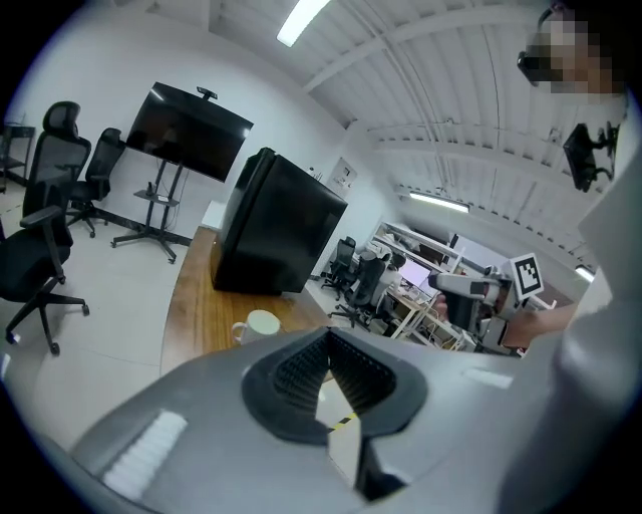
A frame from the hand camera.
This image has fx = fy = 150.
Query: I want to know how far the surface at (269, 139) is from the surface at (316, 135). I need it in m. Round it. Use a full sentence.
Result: Between the surface at (269, 139) and the surface at (316, 135), the distance is 0.7 m.
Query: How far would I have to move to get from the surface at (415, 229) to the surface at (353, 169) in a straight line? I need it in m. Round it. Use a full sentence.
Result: Going straight from the surface at (415, 229) to the surface at (353, 169) covers 3.3 m.
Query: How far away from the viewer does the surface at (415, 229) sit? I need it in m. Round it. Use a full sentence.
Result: The camera is separated from the surface at (415, 229) by 4.4 m.
